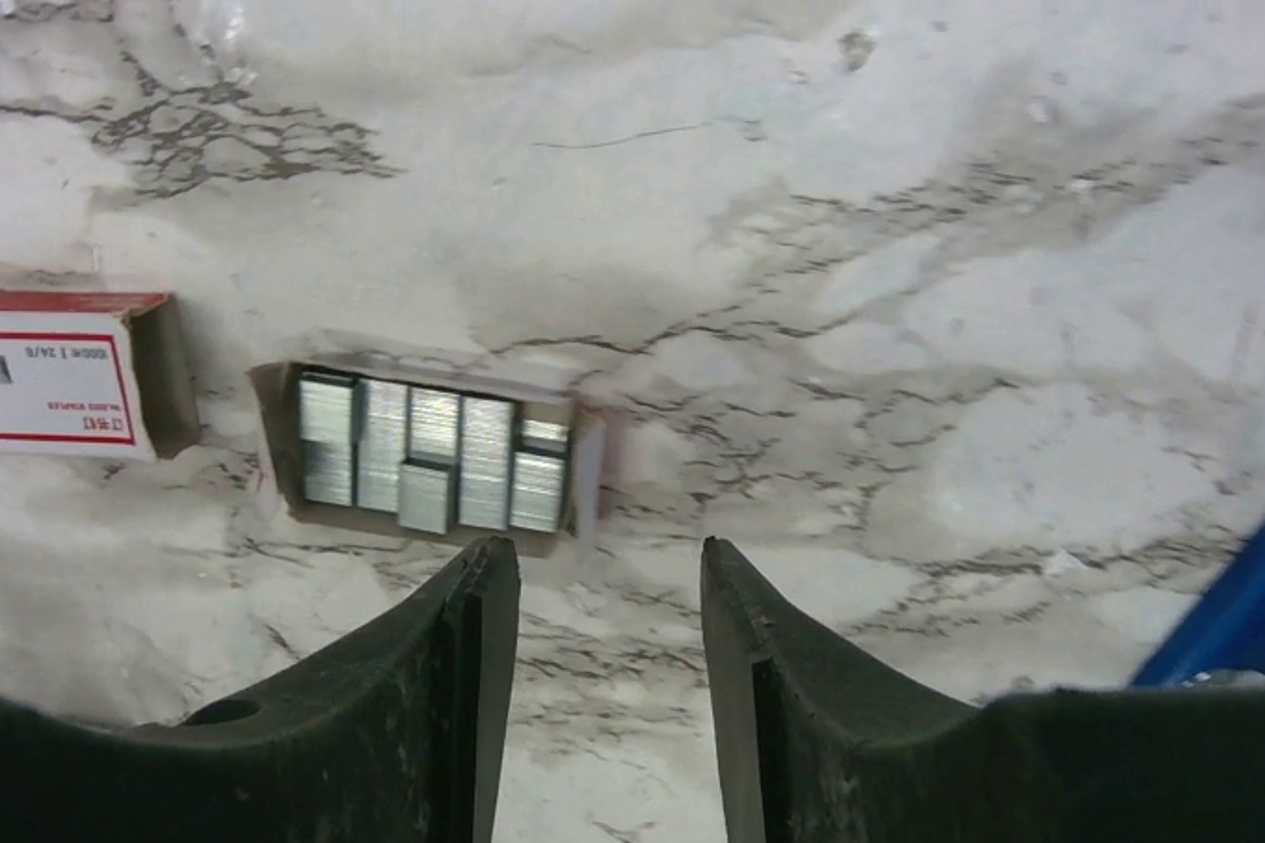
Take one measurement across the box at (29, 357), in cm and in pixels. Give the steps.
Physical span ≈ 3.9 cm
Endpoints: (27, 452), (31, 290)
Span in the image = √((31 - 27)² + (452 - 290)²) = 162 px
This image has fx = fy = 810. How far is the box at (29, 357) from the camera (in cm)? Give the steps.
Depth = focal length × physical span / span in the image = 810 × 3.9 / 162 = 19.5 cm
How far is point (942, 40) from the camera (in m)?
0.164
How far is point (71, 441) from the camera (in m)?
0.194
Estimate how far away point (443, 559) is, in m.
0.217
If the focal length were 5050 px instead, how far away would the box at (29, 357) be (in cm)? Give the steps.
Depth = focal length × physical span / span in the image = 5050 × 3.9 / 162 = 121.6 cm
